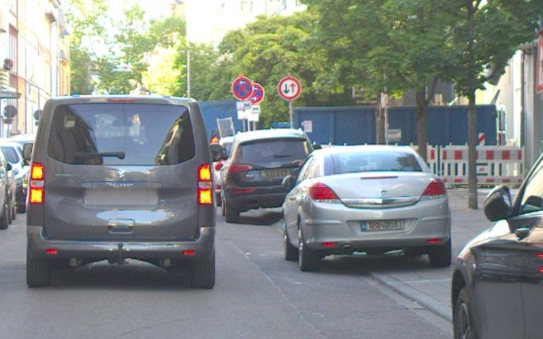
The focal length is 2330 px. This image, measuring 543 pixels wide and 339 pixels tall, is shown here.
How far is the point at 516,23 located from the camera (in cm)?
4138

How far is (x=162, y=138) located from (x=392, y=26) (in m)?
28.3

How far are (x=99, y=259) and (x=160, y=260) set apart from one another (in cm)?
57

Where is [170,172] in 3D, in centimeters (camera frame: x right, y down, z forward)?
(-94, 3, 2185)

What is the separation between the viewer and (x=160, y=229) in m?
21.9

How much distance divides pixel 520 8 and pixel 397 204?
1938 cm

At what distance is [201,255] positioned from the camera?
21456 mm

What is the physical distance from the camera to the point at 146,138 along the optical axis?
71.7 ft

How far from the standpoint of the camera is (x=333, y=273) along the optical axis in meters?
26.1

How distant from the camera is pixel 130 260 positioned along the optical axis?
21718 mm

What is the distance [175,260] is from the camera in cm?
2176

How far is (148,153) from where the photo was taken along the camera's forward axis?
2186 centimetres

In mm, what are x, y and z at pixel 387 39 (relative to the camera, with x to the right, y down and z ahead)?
(2538, -2821, 51263)

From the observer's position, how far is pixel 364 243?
1013 inches

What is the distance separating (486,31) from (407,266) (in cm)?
1573

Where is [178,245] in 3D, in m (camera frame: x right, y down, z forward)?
(-0.87, 0.71, 21.83)
